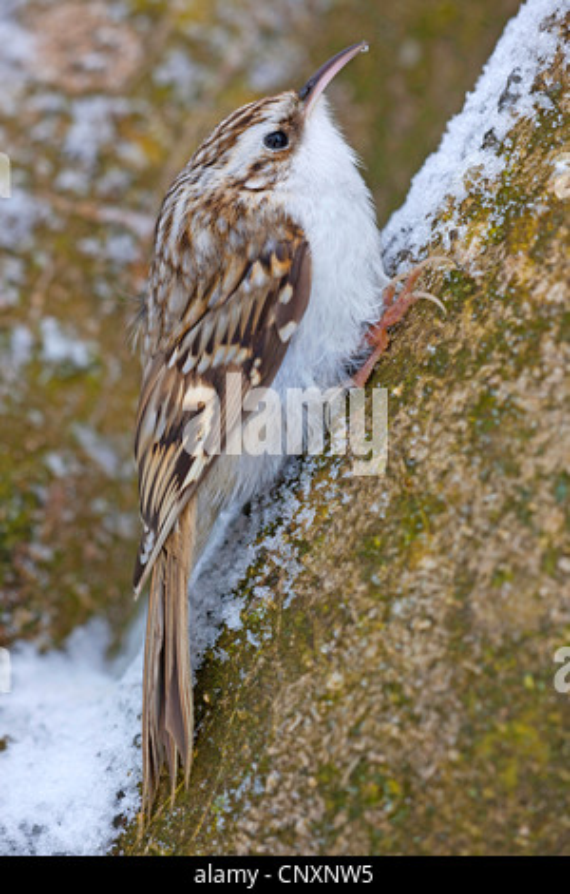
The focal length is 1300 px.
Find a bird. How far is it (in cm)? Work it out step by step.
Pixel: (230, 339)
Edges: (145, 813), (339, 54)
Apparent span = √((339 − 145)² + (813 − 54)²) = 783 px
Real span ≈ 12.5 cm
Distance from the camera = focal length × real span / apparent span = 1300 × 12.5 / 783 = 20.8 cm
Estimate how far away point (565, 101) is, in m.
0.19
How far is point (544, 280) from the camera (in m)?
0.17
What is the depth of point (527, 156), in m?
0.19
